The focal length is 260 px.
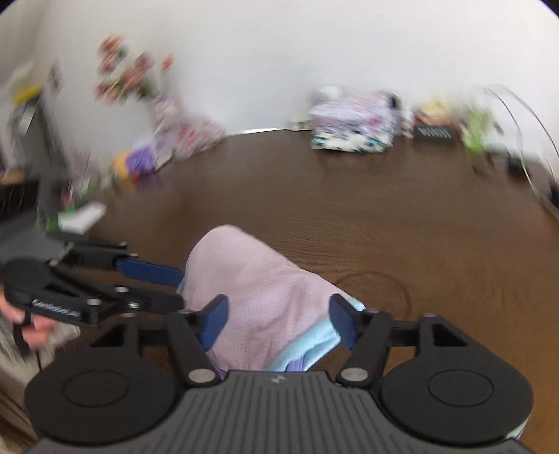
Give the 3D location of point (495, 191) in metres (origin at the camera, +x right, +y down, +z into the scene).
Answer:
(0.336, -0.070, 0.298)

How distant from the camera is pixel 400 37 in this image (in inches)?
17.99

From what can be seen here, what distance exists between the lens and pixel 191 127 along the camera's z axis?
0.871m

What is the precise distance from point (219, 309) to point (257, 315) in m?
0.084

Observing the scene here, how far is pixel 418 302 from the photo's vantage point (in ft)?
0.655

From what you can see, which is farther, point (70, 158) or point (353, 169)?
point (70, 158)

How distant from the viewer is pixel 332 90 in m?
0.597

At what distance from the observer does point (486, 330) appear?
6.08 inches

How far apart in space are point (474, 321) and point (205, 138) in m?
0.834

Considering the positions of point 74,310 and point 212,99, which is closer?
point 74,310

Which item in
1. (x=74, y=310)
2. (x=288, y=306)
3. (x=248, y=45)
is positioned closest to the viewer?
(x=74, y=310)

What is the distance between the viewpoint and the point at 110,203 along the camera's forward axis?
0.624 meters

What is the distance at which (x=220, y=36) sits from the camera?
2.179 feet

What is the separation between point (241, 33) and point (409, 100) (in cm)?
54.7

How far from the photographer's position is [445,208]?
11.59 inches

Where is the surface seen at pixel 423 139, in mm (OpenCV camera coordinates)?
(331, -222, 505)

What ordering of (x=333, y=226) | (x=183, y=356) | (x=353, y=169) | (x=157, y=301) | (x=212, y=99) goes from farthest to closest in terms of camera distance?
1. (x=212, y=99)
2. (x=353, y=169)
3. (x=333, y=226)
4. (x=157, y=301)
5. (x=183, y=356)

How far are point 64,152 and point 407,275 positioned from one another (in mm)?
3257

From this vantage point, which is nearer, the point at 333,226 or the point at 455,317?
the point at 455,317

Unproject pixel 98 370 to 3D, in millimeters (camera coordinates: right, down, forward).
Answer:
(-46, 34, 47)

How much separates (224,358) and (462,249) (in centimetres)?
25.8

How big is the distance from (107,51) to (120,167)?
44.3 centimetres

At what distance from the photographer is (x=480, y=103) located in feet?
1.239
